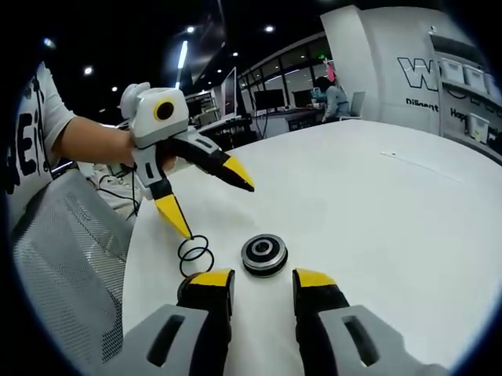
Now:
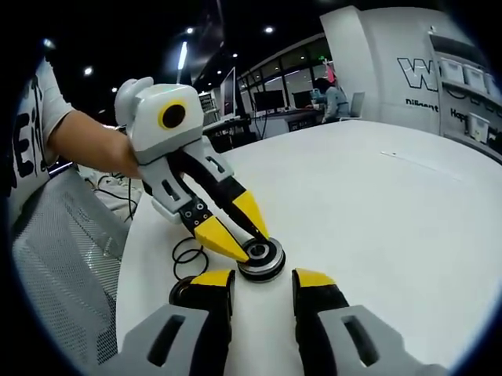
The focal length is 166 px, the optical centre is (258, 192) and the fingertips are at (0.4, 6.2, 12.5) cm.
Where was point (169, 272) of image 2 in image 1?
[175, 270]
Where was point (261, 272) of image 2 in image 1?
[264, 267]
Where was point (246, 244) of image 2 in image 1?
[251, 241]
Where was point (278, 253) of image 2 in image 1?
[281, 250]
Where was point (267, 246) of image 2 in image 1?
[271, 243]
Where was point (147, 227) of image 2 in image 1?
[152, 225]
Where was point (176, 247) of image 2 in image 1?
[181, 244]
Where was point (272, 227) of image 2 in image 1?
[275, 225]
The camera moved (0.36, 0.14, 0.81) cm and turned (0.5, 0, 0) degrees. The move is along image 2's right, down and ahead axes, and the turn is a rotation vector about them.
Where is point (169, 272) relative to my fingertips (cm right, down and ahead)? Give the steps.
In image 1: (175, 270)
Lens distortion: too large to triangulate
Estimated depth ≈ 14.8 cm
Right of the camera ≈ -9.9 cm
Down from the camera ≈ 8.9 cm
Offset = (right, down, depth) - fingertips = (-9.9, 8.9, 14.8) - (0.4, 6.2, 12.5) = (-10.3, 2.7, 2.3) cm
Is that point where the fingertips would close? no
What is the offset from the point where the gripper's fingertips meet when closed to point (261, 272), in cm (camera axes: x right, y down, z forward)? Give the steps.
In image 1: (264, 267)
Lens distortion: small
Without the rotation = (264, 267) rotated by (-0.5, 0, 0) degrees = (264, 269)
Parallax in x = 264 - 261 = 3 px, too small to triangulate
Estimated depth ≈ 12.1 cm
Right of the camera ≈ 0.2 cm
Down from the camera ≈ 6.4 cm
Offset = (right, down, depth) - fingertips = (0.2, 6.4, 12.1) - (0.4, 6.2, 12.5) = (-0.2, 0.2, -0.4) cm
Is that point where the fingertips would close? yes
